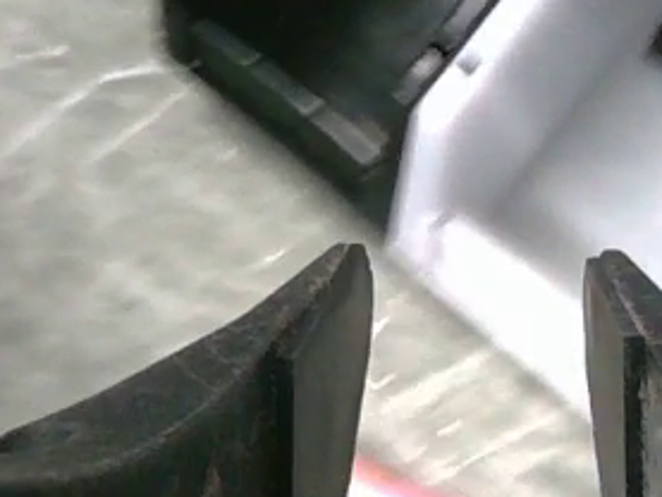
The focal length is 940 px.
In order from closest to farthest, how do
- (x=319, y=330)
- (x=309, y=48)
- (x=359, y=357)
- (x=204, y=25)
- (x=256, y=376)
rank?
(x=256, y=376)
(x=319, y=330)
(x=359, y=357)
(x=204, y=25)
(x=309, y=48)

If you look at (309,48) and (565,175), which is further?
(309,48)

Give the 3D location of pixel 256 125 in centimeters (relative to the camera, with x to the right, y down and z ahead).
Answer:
(-2.5, -4.3, 33.8)

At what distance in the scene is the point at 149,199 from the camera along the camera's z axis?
388 millimetres

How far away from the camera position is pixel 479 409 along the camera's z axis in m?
0.318

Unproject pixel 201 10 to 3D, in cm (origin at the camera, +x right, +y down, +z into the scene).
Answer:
(-4.6, -8.6, 34.7)

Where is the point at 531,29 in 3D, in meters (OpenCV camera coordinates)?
(0.056, -0.062, 0.258)

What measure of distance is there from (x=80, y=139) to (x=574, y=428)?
0.762 ft

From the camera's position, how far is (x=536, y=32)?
0.858 feet

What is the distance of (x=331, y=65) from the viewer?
1.190 ft

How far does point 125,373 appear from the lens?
0.377 metres

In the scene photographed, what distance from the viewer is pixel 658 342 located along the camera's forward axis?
98 mm

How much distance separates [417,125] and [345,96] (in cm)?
9.7

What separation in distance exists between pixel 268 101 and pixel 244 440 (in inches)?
9.31

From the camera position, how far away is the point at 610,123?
0.314 metres

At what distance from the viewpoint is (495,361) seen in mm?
318

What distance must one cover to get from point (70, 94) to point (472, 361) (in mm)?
208

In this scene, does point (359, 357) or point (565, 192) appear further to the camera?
point (565, 192)

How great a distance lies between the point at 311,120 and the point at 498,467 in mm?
129

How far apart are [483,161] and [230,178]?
12.0 centimetres

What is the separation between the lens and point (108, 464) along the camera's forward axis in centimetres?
7.4

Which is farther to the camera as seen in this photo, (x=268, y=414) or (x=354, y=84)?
(x=354, y=84)

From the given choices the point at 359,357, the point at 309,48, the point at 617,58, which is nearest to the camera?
the point at 359,357
